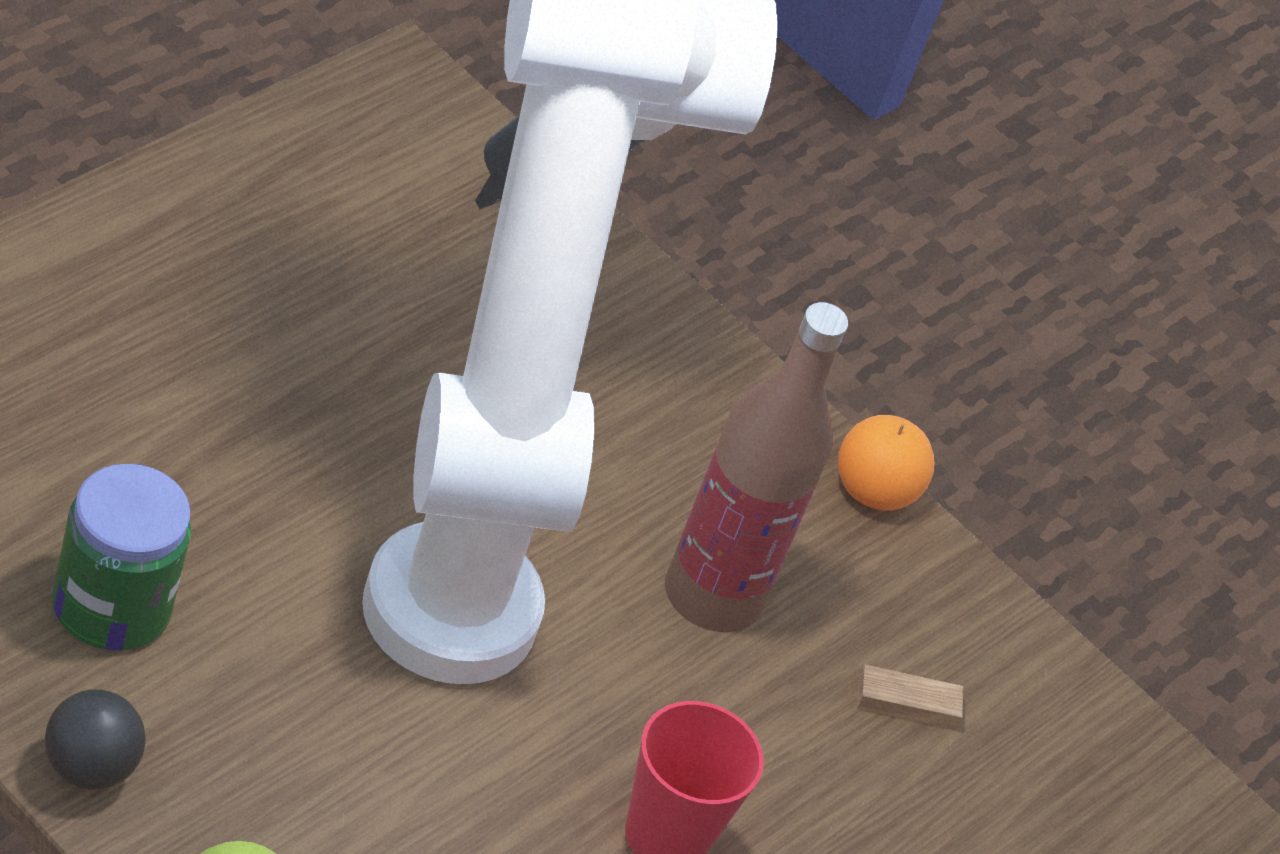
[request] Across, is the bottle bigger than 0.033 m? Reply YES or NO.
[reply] YES
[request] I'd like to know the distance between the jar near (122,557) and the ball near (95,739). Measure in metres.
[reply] The actual distance between the jar near (122,557) and the ball near (95,739) is close to 0.13 m.
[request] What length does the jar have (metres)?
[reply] Taking its longest dimension, the jar measures about 0.13 m.
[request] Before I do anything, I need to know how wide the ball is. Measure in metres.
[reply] In reality, the ball is 0.07 m wide.
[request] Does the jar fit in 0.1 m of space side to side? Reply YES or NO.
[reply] YES
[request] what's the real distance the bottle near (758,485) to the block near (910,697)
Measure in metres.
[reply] Straight-line distance, the bottle near (758,485) to the block near (910,697): 0.22 m.
